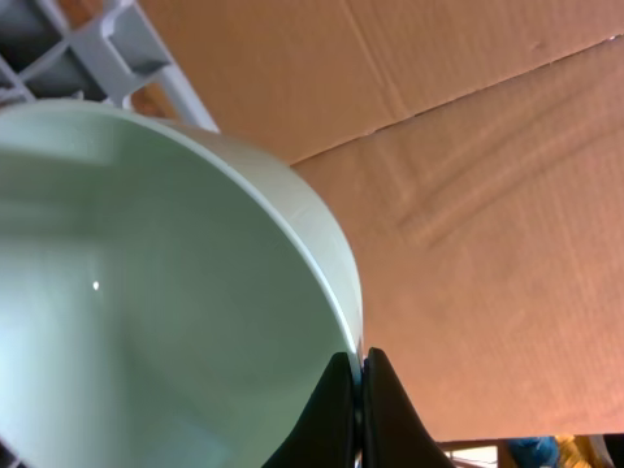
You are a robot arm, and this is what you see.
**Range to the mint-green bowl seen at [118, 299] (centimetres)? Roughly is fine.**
~15 cm

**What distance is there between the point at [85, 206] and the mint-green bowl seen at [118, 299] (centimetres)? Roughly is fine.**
~4 cm

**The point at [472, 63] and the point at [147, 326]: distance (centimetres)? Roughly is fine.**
~23 cm

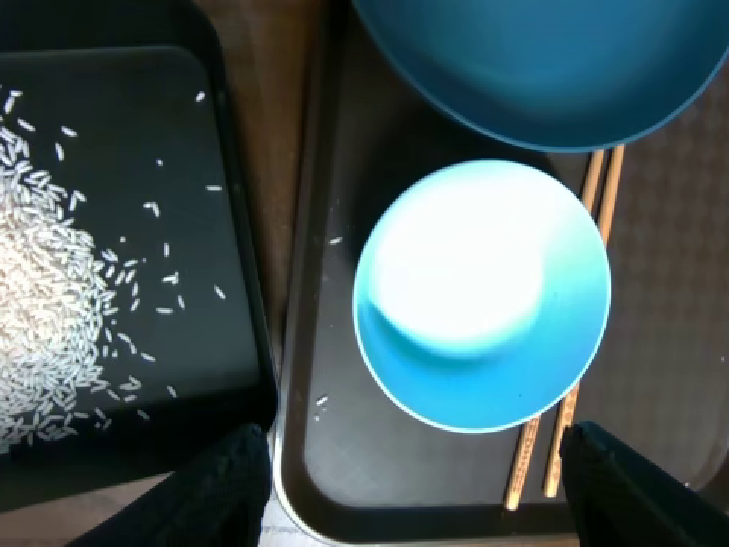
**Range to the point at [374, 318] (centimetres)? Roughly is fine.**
~24 cm

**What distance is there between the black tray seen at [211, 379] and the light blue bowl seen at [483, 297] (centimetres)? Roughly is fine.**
~14 cm

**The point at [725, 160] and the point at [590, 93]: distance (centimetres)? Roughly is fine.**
~11 cm

